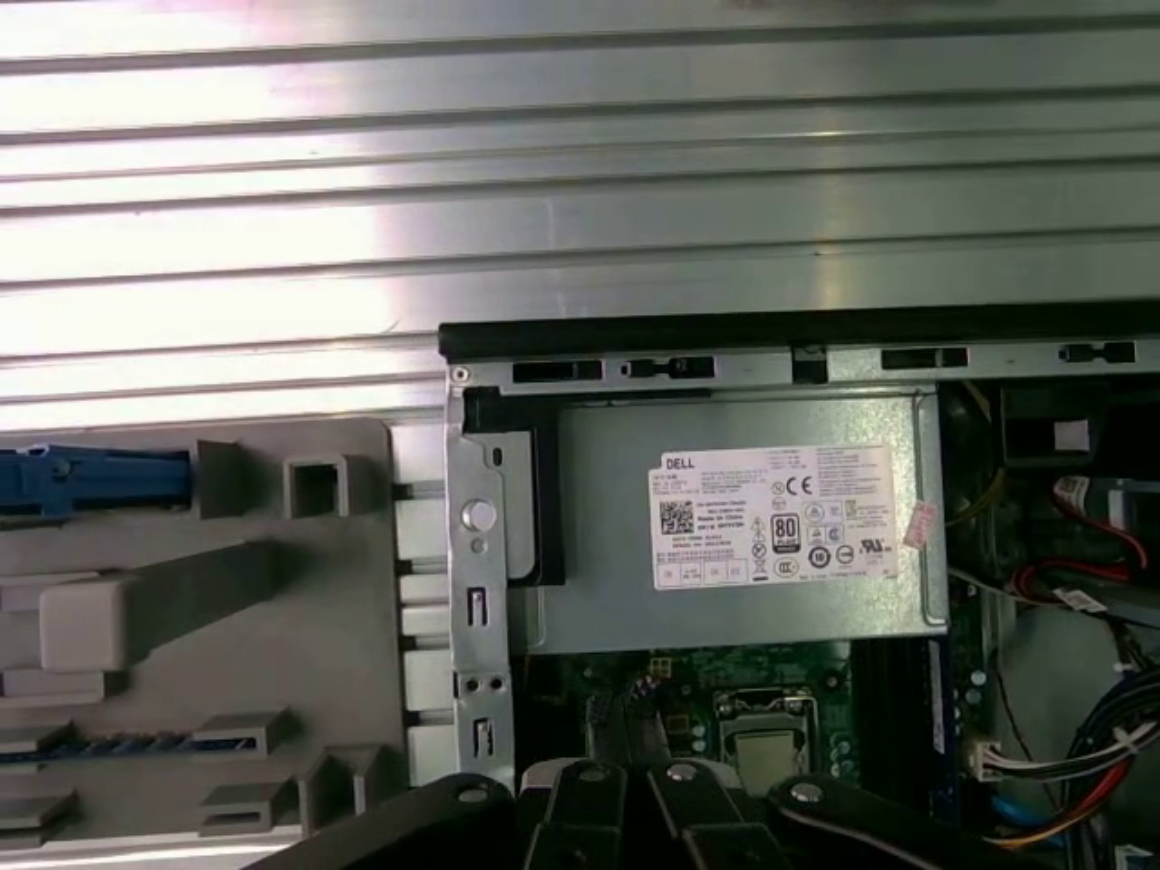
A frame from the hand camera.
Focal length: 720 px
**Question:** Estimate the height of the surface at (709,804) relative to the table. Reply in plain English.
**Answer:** Its height is 10.7 inches.

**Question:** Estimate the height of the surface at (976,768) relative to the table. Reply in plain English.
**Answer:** It's 1.4 inches up.

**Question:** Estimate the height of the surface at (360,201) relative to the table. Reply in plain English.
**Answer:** It's 0.0 inches up.

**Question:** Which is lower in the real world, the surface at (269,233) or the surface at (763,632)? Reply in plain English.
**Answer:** The surface at (269,233) is lower.

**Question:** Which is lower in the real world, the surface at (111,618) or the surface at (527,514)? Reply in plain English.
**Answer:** It's the surface at (111,618).

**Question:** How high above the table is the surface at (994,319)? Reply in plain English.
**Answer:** Its height is 6.6 inches.

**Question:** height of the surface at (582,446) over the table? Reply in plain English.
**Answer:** It's 6.1 inches up.

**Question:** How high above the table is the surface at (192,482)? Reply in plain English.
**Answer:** Its height is 1.6 inches.

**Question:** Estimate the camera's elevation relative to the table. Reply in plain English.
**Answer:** It's 14.8 inches up.

